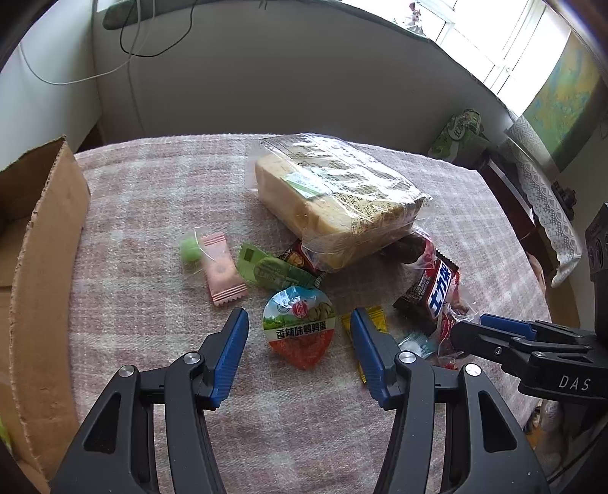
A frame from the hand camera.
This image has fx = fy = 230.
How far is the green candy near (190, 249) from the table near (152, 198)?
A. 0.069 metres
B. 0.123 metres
A
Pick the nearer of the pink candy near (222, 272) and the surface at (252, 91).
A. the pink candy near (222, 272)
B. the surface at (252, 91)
A
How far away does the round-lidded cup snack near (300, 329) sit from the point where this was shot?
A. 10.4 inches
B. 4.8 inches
B
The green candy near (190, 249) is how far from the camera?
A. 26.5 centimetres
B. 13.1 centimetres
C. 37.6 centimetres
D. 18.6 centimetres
B
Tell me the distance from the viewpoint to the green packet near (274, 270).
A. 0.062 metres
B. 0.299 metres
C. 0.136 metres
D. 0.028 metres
C
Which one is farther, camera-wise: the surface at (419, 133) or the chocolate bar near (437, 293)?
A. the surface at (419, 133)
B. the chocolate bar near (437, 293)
A
